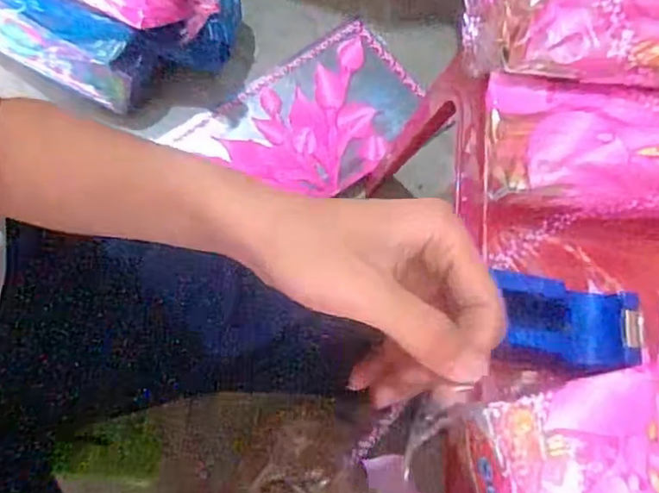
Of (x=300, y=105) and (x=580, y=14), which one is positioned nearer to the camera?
(x=580, y=14)

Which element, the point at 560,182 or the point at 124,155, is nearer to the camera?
the point at 124,155

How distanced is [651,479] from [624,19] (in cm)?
28.2

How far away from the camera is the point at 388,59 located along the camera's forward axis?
1093 mm

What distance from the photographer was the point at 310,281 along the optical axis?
0.868 ft

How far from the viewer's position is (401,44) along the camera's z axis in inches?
42.97

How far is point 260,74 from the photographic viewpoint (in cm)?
107.1

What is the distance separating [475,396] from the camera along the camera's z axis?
1.293 feet

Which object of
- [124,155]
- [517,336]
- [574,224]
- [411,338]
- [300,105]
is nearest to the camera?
[411,338]

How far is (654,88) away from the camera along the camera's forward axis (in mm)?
442

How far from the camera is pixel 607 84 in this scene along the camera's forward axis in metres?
0.444

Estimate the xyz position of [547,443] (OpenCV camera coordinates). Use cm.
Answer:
(12.6, 11.4, 38.0)

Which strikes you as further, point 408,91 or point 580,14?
point 408,91

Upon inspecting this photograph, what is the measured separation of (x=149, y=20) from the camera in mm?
884

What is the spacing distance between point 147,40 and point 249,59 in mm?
231

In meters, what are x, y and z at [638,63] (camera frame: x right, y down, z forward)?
(0.206, -0.124, 0.423)

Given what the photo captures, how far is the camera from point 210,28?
95.2 centimetres

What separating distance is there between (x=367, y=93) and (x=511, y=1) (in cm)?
67.1

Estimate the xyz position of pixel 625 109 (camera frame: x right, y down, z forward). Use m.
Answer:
(0.203, -0.095, 0.436)

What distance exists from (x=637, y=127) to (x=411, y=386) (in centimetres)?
27.6

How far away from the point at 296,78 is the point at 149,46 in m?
0.264

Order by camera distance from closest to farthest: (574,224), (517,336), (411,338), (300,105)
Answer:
(411,338), (517,336), (574,224), (300,105)

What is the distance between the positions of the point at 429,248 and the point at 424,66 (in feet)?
2.855
